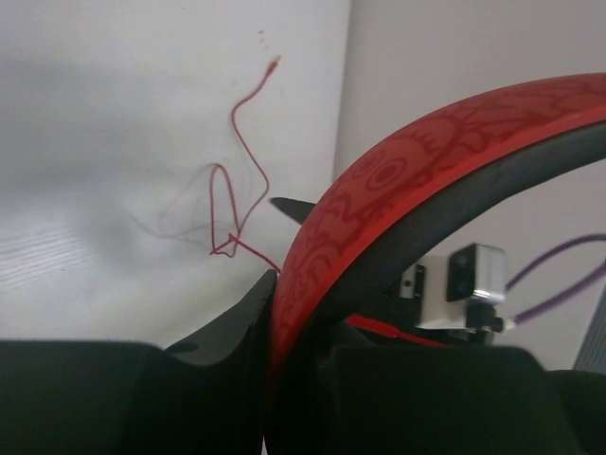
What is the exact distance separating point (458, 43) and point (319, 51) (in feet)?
0.85

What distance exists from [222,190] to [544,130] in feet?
1.56

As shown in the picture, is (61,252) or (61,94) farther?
(61,252)

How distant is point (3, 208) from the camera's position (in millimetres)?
283

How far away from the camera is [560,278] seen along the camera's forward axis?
0.69 meters

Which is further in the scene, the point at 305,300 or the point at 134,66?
the point at 134,66

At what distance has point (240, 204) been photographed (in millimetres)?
556

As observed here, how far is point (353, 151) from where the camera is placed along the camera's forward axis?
827 millimetres

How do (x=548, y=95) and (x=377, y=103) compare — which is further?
(x=377, y=103)

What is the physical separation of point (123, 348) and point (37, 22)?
34.4cm

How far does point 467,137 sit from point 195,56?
416 mm

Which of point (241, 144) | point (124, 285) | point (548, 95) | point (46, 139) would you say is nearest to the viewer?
point (548, 95)

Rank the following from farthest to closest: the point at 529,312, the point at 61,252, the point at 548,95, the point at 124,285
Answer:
the point at 529,312
the point at 124,285
the point at 61,252
the point at 548,95

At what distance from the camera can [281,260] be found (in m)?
0.72

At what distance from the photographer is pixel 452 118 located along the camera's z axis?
79 mm

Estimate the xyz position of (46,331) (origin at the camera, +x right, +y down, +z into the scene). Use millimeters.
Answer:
(-233, 91, 335)

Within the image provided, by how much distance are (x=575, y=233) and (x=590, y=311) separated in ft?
0.49

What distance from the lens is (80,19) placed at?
0.985ft

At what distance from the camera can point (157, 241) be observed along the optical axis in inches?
16.89

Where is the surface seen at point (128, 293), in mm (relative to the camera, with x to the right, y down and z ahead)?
(-193, 69, 409)

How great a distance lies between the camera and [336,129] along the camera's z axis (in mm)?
808

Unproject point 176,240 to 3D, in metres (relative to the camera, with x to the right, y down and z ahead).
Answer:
(-0.155, 0.011, 0.456)

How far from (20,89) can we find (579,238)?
81.6 cm
